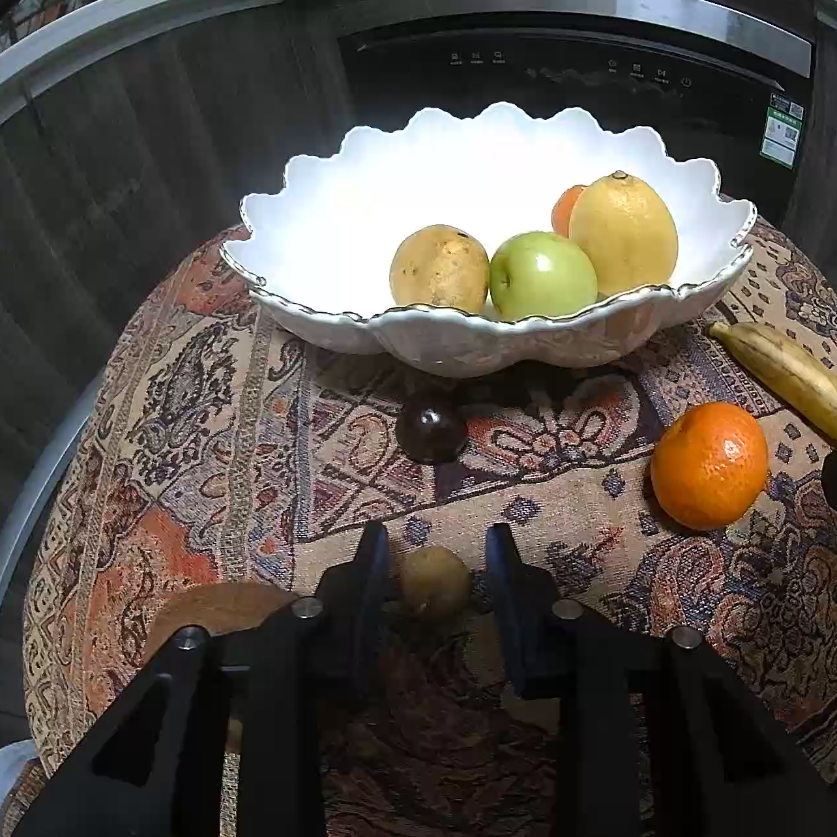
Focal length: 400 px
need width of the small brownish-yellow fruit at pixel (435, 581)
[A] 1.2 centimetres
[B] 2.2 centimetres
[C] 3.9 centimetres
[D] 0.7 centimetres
[B] 2.2 centimetres
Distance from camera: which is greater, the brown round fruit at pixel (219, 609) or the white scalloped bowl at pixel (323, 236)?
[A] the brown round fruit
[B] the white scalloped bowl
[B] the white scalloped bowl
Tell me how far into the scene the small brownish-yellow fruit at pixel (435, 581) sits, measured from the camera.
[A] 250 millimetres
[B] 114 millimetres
[B] 114 millimetres
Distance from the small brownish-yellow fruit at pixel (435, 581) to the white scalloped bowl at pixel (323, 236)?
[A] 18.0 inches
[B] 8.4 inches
[B] 8.4 inches
